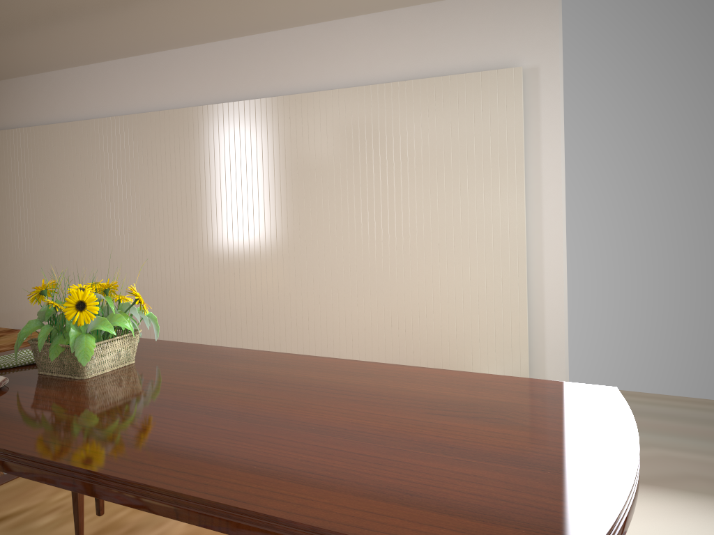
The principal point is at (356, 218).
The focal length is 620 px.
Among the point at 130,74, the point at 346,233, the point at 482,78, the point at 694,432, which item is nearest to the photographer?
the point at 694,432

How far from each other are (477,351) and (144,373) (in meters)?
2.78

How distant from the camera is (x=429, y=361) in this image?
4086 mm

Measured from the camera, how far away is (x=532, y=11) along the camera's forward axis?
376 centimetres

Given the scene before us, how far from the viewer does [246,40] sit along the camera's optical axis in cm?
473

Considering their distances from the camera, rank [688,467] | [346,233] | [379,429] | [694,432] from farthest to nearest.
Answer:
1. [346,233]
2. [694,432]
3. [688,467]
4. [379,429]

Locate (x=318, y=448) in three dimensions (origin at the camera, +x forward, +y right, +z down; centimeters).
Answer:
(102, -6, 38)

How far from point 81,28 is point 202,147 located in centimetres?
119

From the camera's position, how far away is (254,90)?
4.72m

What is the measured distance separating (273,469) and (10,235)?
6019 millimetres

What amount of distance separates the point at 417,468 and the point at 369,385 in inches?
16.8

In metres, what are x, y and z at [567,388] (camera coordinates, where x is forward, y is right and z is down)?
(1.30, 0.44, 0.36)

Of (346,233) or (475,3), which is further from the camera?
(346,233)

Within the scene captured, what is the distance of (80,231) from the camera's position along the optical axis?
556 centimetres

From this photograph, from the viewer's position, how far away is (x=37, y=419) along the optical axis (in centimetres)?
120

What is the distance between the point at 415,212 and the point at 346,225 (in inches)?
20.7

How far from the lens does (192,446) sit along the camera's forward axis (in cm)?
104

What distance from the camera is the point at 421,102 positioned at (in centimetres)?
404

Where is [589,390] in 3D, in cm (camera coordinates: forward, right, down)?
(128, 48, 36)

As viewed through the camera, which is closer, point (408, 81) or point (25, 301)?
point (408, 81)

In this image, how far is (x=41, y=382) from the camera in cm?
145

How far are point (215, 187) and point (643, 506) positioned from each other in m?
3.60

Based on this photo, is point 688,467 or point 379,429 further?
point 688,467
